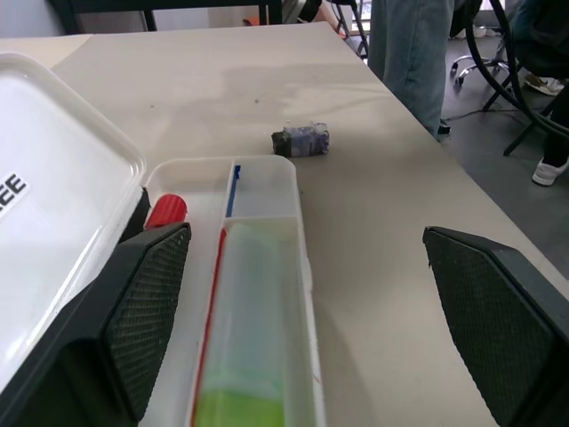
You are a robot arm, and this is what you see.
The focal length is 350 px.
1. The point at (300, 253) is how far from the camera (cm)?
approx. 16.6 cm
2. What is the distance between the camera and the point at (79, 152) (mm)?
approx. 178 mm
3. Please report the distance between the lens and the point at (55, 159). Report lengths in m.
approx. 0.164 m
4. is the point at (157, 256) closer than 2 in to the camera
no
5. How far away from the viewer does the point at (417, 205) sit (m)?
approx. 0.211 m
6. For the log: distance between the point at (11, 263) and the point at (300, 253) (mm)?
approx. 115 mm
